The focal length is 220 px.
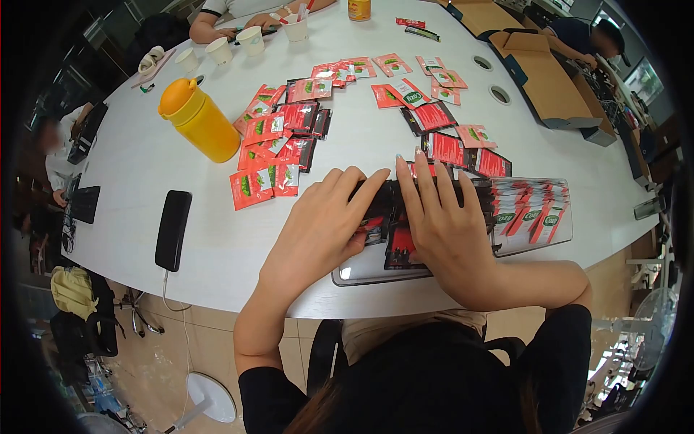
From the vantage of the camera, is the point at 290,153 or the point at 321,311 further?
the point at 290,153

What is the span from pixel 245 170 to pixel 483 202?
35.4 centimetres

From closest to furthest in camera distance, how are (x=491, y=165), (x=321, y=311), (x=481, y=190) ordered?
(x=481, y=190), (x=321, y=311), (x=491, y=165)

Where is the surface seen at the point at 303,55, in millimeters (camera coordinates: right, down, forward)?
(-113, -380, 419)

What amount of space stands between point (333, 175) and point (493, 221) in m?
0.196

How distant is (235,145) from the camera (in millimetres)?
339

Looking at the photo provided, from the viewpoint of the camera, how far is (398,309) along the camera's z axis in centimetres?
31.4

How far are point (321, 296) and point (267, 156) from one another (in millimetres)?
236

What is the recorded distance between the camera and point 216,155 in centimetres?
30.3

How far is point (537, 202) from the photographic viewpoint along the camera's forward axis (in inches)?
9.99

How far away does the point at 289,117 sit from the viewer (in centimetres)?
35.2

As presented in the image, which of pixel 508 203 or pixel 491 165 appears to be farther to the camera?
pixel 491 165

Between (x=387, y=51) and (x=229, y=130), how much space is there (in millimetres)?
388

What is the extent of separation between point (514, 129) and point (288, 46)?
576 millimetres

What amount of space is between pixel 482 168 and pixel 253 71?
0.542 metres

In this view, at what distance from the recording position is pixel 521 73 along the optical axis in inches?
13.66

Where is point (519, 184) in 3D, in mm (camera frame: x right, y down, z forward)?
(250, -46, 258)

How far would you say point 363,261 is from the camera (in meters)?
0.310

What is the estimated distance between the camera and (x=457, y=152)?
0.338 meters

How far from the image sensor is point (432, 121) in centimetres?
35.3

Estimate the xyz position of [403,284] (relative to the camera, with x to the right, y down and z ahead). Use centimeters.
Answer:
(7.5, 10.0, 30.4)

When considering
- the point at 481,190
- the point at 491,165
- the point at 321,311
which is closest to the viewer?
the point at 481,190
